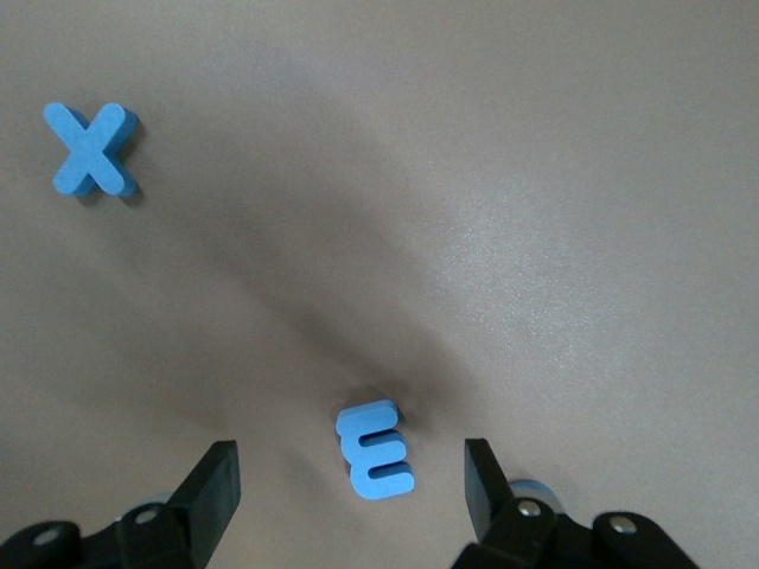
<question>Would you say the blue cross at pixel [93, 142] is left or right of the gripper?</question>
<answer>Left</answer>
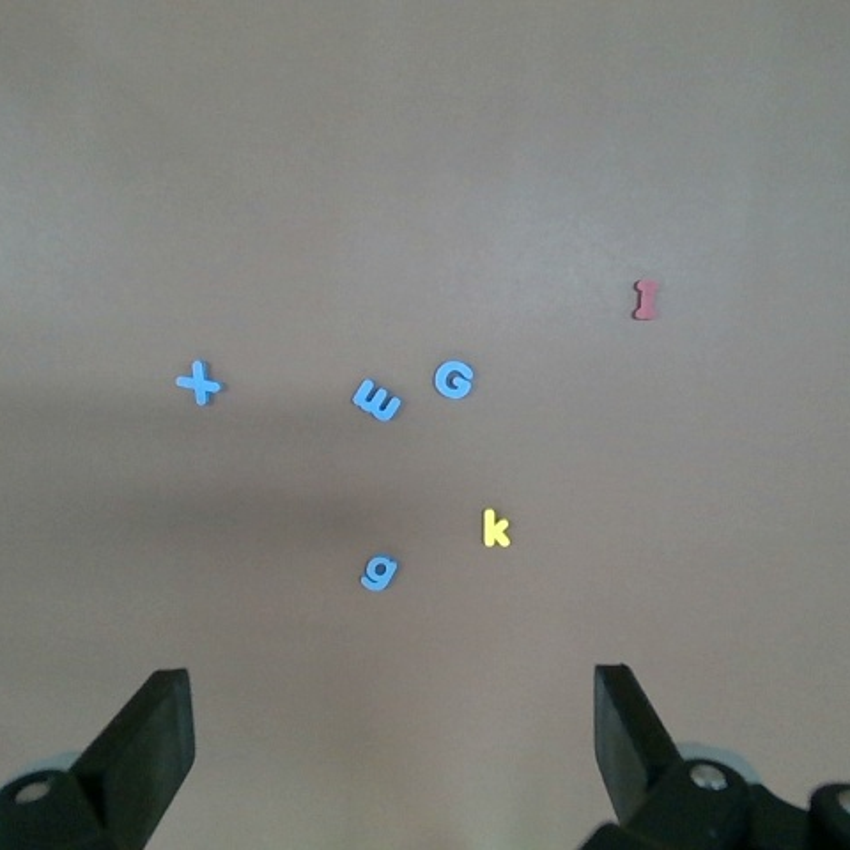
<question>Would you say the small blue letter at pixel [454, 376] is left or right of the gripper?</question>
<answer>Right</answer>
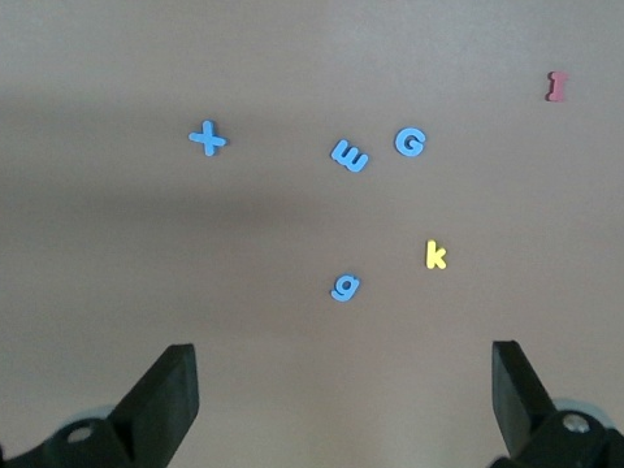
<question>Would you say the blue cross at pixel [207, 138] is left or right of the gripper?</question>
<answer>Left</answer>
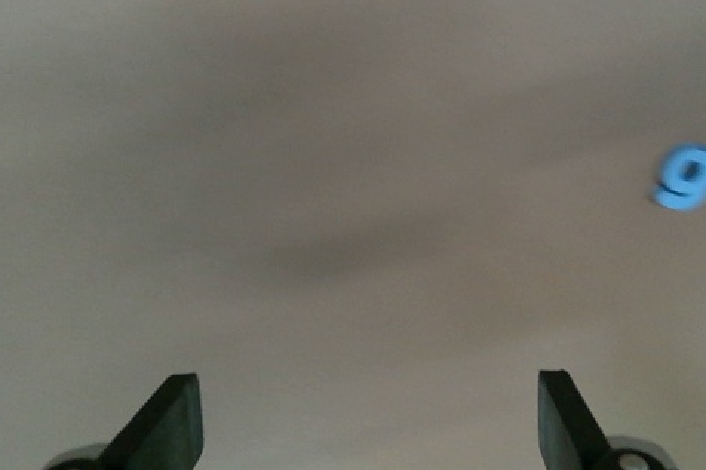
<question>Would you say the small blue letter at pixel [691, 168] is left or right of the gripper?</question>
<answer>Right</answer>
